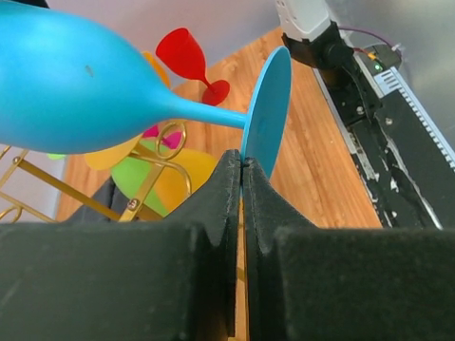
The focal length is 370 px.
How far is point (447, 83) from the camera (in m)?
0.571
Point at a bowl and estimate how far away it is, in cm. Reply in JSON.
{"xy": [47, 82], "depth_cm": 16.7}
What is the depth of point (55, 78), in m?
0.167
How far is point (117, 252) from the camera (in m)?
0.032
